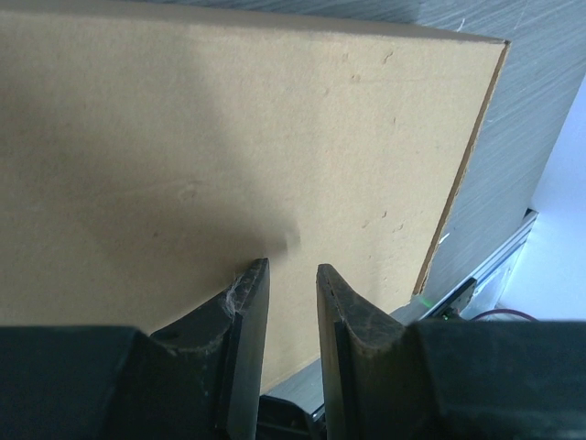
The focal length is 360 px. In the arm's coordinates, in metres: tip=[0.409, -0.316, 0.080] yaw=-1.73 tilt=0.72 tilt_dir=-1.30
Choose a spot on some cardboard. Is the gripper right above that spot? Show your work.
Cardboard: at (184, 144)
Where the gripper would land: (283, 258)
Offset right in the image ≈ -0.034 m
Offset up in the image ≈ 0.059 m
Image right, in the arm's axes = (cos(yaw), sin(yaw)) = (cos(-1.73), sin(-1.73)) = (-0.159, -0.987)
Image up, in the arm's axes = (-sin(yaw), cos(yaw)) = (0.987, -0.159)
Move = offset right · image right + offset up · image up = -0.034 · (-0.159, -0.987) + 0.059 · (0.987, -0.159) = (0.064, 0.024) m
Target = tip + move = (0.409, -0.316) + (0.064, 0.024) = (0.473, -0.292) m
Distance to move = √(0.064² + 0.024²) = 0.068 m
Lined up (within 0.02 m)? 0.068 ≥ 0.02, so no
